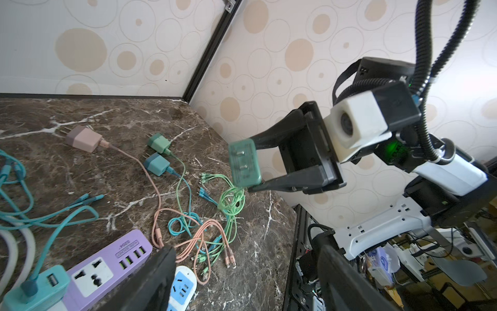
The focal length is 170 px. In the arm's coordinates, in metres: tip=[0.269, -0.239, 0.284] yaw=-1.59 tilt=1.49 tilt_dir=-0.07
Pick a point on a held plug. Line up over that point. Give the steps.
Held plug: at (243, 163)
Spot straight below the gripper: below the picture
Gap right in the picture ≈ 0.003 m
Gap up in the picture ≈ 0.090 m
Picture right, in the arm's axes = (cos(yaw), sin(yaw)) = (cos(-1.59), sin(-1.59)) = (-0.019, -1.000)
Picture up, in the arm's axes = (-sin(yaw), cos(yaw)) = (1.000, -0.019)
Move = gap right * picture right + gap up * picture up = 0.003 * (-0.019, -1.000) + 0.090 * (1.000, -0.019) = (0.090, -0.005) m
Goal = tip + move = (0.269, -0.239) + (0.090, -0.005) = (0.359, -0.244) m
Length of the move = sqrt(0.090^2 + (-0.005)^2) = 0.090 m
Lined up already (within 0.02 m)? 0.090 >= 0.02, so no
